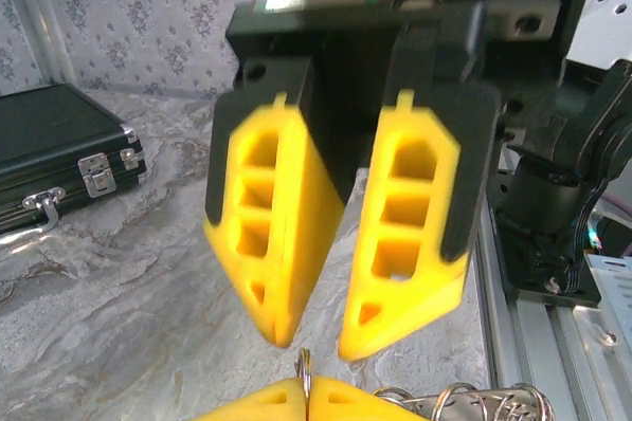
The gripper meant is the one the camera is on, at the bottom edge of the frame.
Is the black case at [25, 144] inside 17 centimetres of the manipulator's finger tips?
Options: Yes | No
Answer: No
